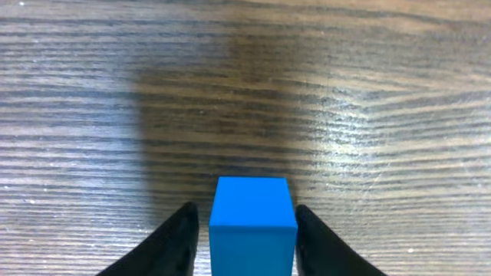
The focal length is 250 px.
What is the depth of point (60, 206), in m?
0.10
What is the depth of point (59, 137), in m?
0.09
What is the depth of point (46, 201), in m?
0.10
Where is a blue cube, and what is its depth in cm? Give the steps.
Position in the image: (253, 223)
Edge pixels: (209, 226), (296, 226)
Apparent span = 296 - 209 = 87 px
True span: about 2.5 cm
Distance from the camera = focal length * true span / apparent span = 250 * 2.5 / 87 = 7.2 cm
